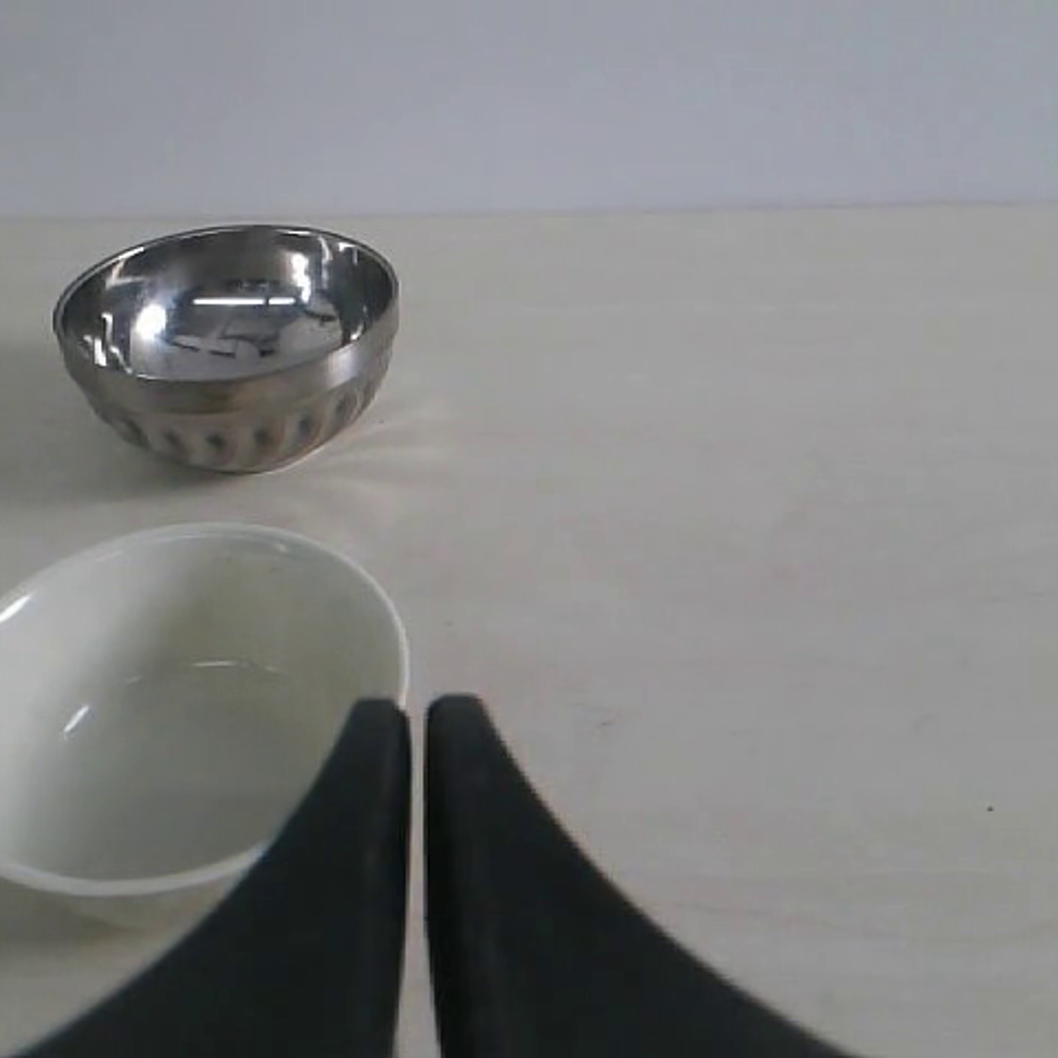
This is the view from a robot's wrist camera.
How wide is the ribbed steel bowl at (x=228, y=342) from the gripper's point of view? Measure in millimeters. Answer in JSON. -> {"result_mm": 122}
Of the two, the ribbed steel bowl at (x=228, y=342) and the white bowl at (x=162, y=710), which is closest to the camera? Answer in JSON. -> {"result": "white bowl"}
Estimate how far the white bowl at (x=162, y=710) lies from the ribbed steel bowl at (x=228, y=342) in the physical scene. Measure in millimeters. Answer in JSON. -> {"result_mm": 184}
